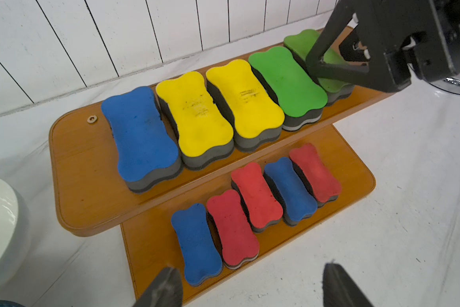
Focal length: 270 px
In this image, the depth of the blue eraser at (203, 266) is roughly 251 mm.
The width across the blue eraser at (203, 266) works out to 32 mm.
